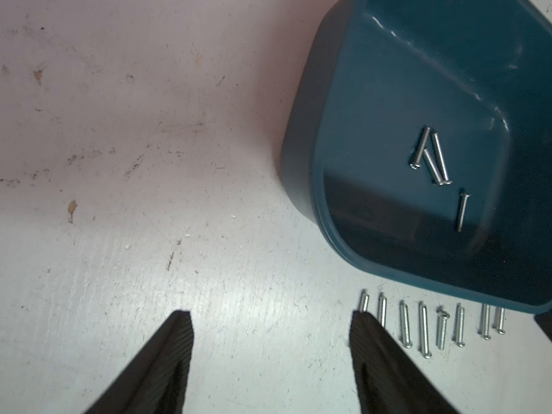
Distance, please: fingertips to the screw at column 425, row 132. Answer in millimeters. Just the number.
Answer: 194
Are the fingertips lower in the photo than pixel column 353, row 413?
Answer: no
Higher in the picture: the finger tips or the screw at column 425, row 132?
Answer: the screw at column 425, row 132
